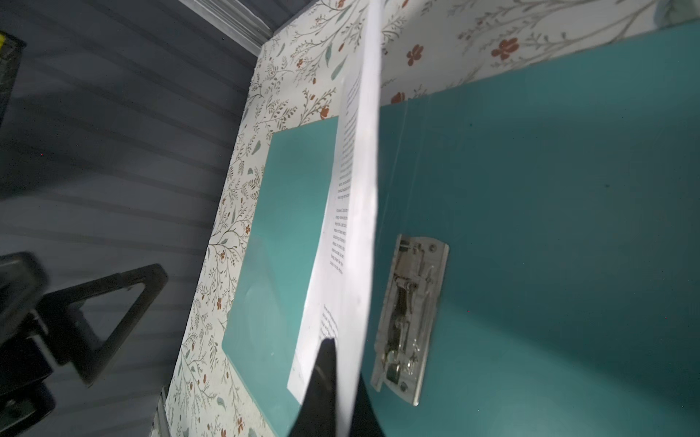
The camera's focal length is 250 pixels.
| the silver metal clip at 412,296 width estimate (meters) | 0.04 |
